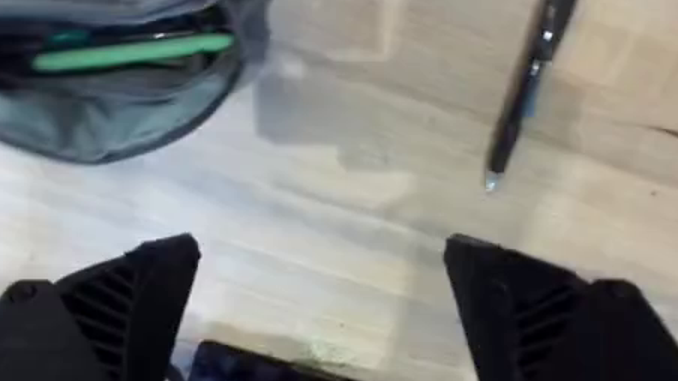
* **the point at [534, 213] range from camera:** 38 centimeters.
* **range to the point at [470, 95]:** 34 centimeters.
* **camera range to the point at [486, 9]:** 32 centimeters.
* **nearer the camera, the point at [357, 336] or the point at [218, 51]:** The point at [218, 51].
* **the point at [534, 213]–the point at [357, 336] distance:** 17 centimeters.
* **the point at [62, 218] depth value:** 39 centimeters.
